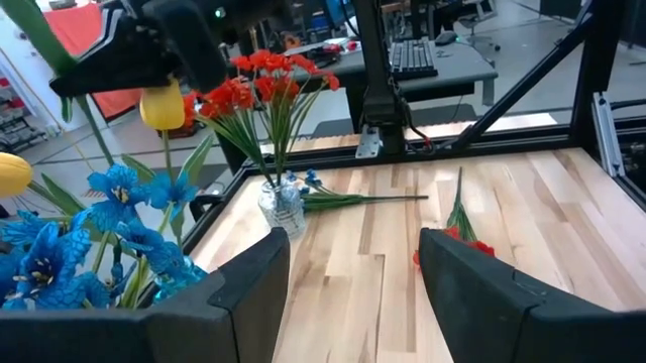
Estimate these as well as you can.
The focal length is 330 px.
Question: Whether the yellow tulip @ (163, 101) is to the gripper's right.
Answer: no

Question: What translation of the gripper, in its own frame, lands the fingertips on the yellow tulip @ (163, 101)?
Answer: left: 15.3 cm, up: 2.7 cm, forward: 19.4 cm

